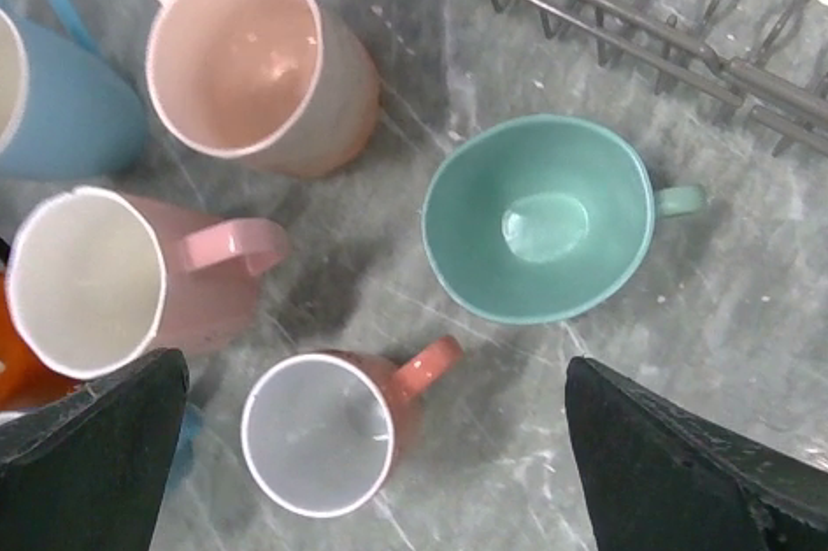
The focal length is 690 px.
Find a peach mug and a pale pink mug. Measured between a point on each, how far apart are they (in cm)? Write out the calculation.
Peach mug: at (262, 62), depth: about 37.1 cm
Pale pink mug: at (113, 281), depth: about 35.5 cm
Gap in the image plane: about 14.0 cm
Depth gap = 37.1 - 35.5 = 1.6 cm
Total distance = sqrt(gap in the image plane^2 + depth gap^2) = sqrt(14.0^2 + 1.6^2) = 14.1 cm
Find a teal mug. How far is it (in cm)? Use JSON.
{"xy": [537, 220], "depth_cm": 34.2}
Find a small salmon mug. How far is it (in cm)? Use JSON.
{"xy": [330, 430], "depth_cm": 36.0}
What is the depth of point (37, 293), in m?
0.314
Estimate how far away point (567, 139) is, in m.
0.293
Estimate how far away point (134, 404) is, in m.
0.120
